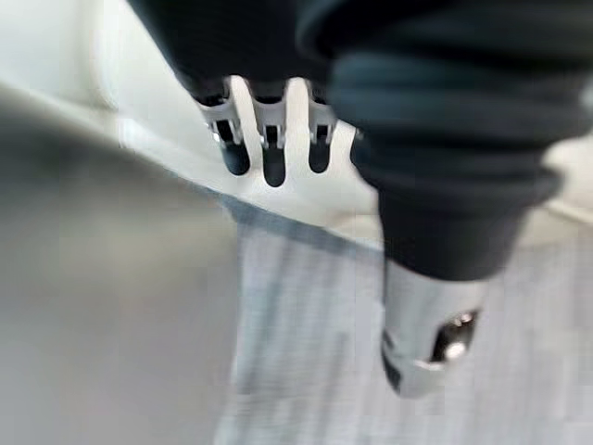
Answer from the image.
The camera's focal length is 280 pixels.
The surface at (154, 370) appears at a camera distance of 93 mm.
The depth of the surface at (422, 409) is 716 mm.
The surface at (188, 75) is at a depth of 75 mm.
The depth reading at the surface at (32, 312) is 63 mm.
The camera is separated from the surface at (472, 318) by 70 mm.
